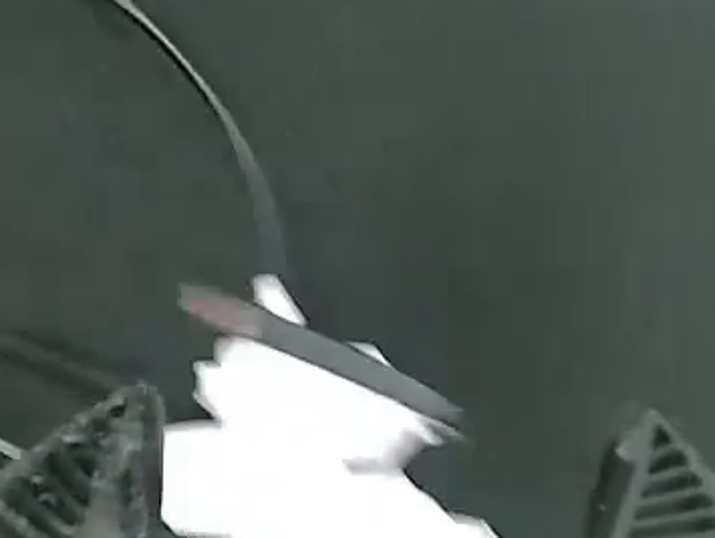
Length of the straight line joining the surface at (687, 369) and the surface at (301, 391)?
151 millimetres
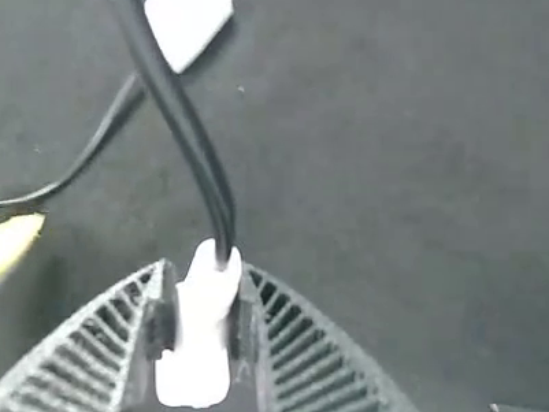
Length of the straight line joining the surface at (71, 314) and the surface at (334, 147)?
153 millimetres
